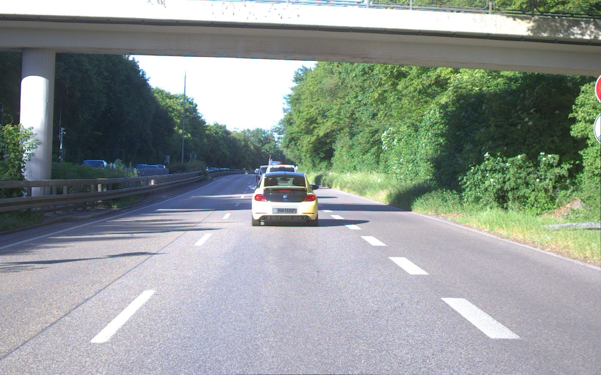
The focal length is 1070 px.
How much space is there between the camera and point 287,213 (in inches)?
1084

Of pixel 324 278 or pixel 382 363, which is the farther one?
pixel 324 278

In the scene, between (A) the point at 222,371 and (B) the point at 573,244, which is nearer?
(A) the point at 222,371

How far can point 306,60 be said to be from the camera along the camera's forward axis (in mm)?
34880

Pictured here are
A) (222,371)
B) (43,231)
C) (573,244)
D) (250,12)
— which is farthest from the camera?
(250,12)

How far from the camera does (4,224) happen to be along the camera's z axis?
77.9 feet

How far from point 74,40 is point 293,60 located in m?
7.04

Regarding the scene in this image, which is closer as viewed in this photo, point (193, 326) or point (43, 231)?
point (193, 326)

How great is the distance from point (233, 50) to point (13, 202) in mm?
9931

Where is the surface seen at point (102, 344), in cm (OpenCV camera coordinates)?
(-174, 142, 951)

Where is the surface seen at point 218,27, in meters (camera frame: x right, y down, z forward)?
(-2.38, -4.60, 31.85)

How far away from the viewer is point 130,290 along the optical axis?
13.6m

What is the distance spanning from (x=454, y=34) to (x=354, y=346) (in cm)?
2298

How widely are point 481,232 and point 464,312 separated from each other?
1536 centimetres

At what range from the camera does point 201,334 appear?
1012 centimetres

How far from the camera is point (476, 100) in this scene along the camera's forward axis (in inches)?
1595

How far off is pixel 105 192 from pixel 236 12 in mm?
9862

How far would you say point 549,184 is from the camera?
36.9 m

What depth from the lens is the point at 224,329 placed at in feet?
34.2

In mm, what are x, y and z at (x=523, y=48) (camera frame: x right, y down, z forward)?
(6881, -4113, 32762)

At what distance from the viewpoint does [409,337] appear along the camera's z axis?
1002 cm

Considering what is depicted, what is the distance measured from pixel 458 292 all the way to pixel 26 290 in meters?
5.48

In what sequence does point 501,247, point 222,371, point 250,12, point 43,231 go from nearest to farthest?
point 222,371, point 501,247, point 43,231, point 250,12
